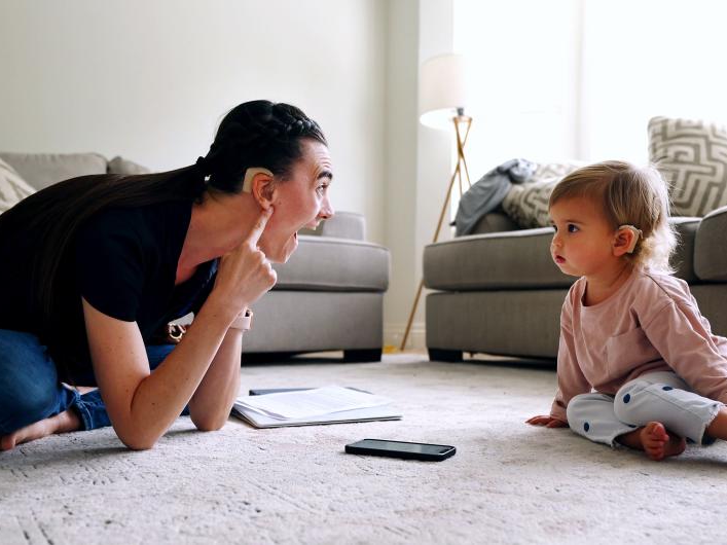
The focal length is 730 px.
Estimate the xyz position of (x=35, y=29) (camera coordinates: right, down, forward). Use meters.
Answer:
(-1.50, -1.11, 3.34)

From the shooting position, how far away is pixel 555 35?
13.5ft

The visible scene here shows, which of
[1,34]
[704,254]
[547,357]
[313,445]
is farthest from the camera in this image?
[1,34]

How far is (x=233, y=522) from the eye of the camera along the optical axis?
0.74 m

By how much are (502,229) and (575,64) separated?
1.69m

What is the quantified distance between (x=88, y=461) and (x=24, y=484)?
142mm

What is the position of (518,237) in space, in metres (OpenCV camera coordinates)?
(0.53, -0.12, 2.52)

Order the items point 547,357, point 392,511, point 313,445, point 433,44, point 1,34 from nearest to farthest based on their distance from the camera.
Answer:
point 392,511, point 313,445, point 547,357, point 1,34, point 433,44

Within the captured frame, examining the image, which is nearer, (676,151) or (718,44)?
(676,151)

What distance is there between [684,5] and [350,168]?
6.12ft

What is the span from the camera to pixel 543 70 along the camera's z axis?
4.10 meters

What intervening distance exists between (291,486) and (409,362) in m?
2.07

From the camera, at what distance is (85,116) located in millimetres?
3459

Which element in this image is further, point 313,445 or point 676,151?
point 676,151

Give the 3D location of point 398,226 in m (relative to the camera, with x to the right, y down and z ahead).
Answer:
(0.19, -0.25, 4.08)

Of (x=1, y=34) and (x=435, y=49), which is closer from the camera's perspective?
(x=1, y=34)

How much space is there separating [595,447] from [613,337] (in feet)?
0.64

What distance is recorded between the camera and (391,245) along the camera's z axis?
162 inches

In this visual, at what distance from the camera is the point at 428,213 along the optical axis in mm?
3932

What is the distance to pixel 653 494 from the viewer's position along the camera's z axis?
0.88 m

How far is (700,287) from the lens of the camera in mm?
2063

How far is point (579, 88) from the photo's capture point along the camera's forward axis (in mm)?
4150

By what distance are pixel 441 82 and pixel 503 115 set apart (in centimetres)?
36
